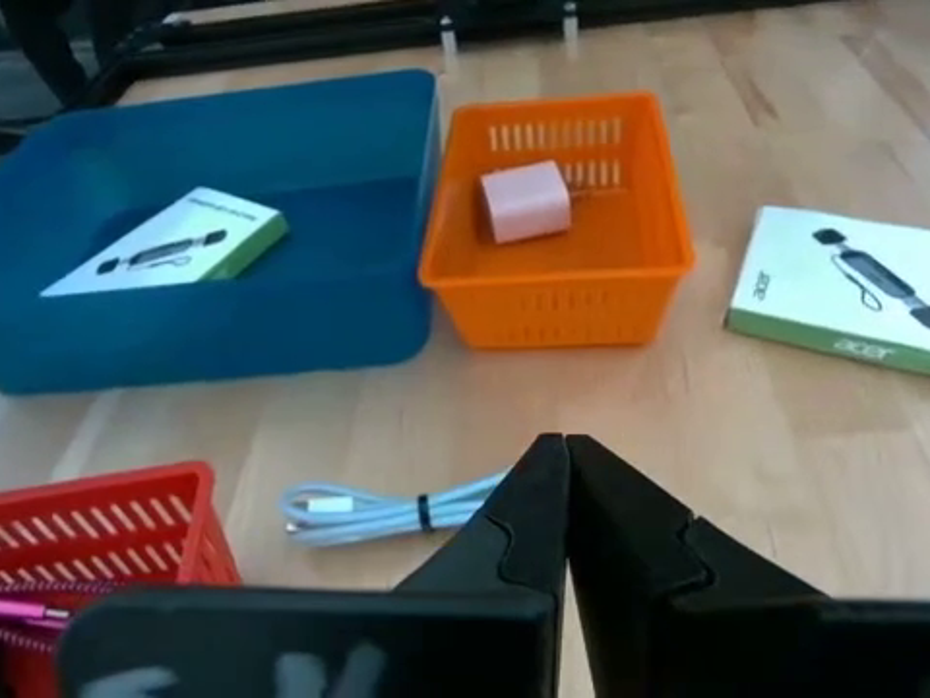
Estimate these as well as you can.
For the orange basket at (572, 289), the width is 11 cm.
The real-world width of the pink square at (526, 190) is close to 4 cm.
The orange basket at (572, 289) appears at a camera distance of 26 cm.
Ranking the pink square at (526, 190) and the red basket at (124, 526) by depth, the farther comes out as the pink square.
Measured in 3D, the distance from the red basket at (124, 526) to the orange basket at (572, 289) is 19 cm.
